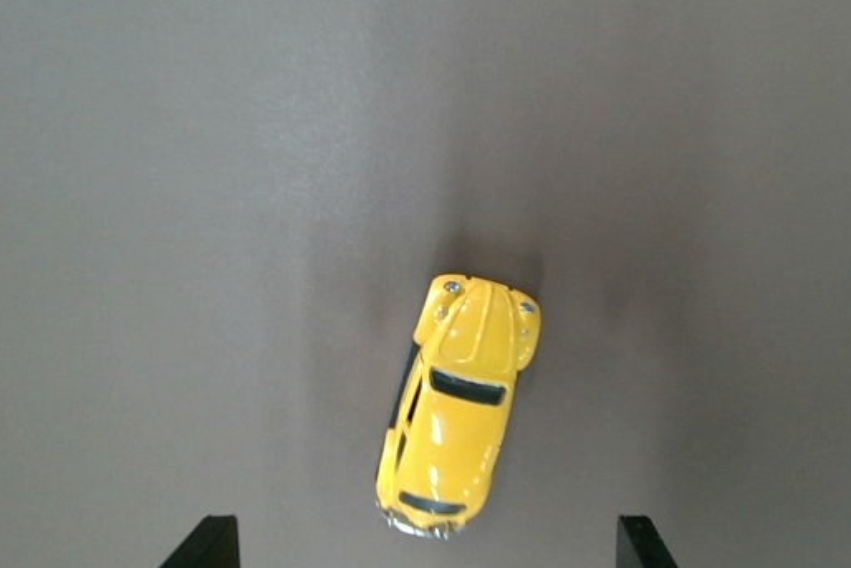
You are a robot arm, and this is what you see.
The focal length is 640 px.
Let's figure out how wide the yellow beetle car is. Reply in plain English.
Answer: The breadth of the yellow beetle car is about 44 mm.
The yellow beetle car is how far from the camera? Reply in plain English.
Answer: From the lens, the yellow beetle car is about 243 mm away.
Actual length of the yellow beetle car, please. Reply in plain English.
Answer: The longest measurement of the yellow beetle car is around 112 mm.
